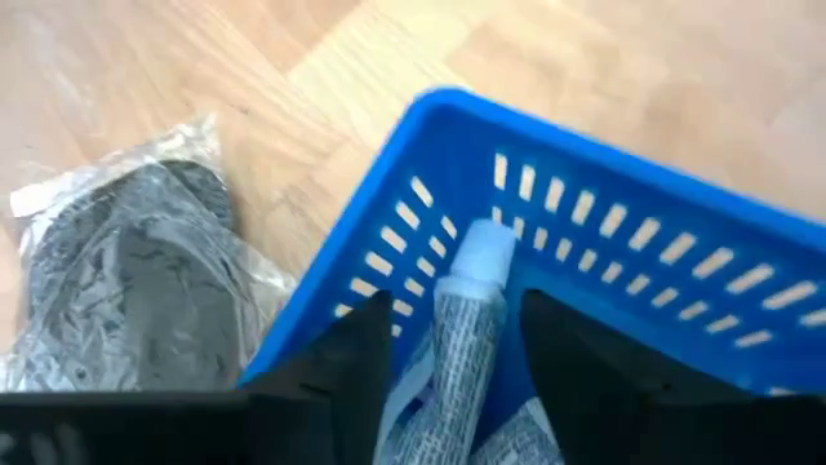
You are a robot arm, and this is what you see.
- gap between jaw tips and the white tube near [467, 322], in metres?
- The separation between the fingertips and the white tube near [467, 322] measures 0.005 m.
